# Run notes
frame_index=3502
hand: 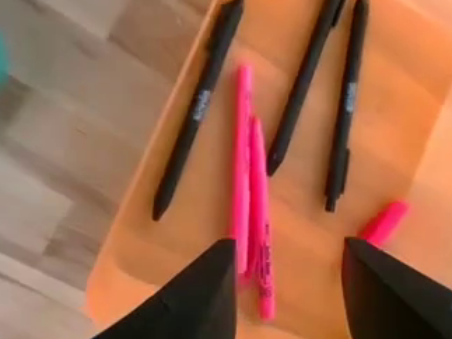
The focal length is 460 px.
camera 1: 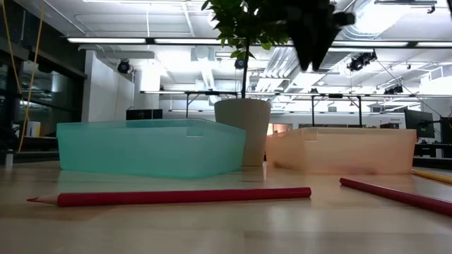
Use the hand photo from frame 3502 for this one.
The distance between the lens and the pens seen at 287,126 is 11.3 inches.
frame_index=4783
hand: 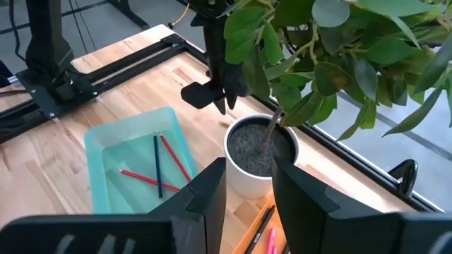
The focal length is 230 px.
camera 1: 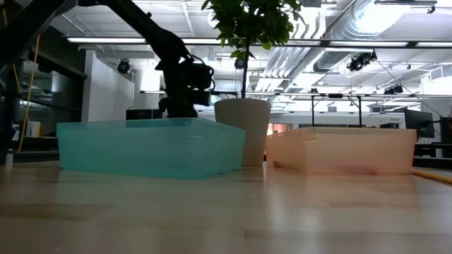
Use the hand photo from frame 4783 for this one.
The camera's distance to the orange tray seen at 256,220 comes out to 16.8 inches.
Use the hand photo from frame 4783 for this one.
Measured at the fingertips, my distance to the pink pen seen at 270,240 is 14.6 inches.
